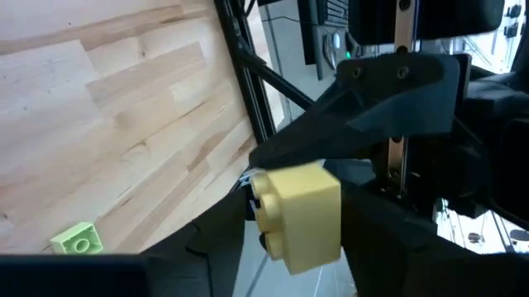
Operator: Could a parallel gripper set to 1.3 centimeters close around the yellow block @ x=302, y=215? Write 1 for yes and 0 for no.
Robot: 0
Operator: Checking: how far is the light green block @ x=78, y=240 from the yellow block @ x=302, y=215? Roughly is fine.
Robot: 27 centimeters
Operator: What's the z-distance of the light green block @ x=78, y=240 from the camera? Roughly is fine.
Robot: 26 centimeters
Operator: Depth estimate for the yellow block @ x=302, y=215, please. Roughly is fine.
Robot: 8 centimeters
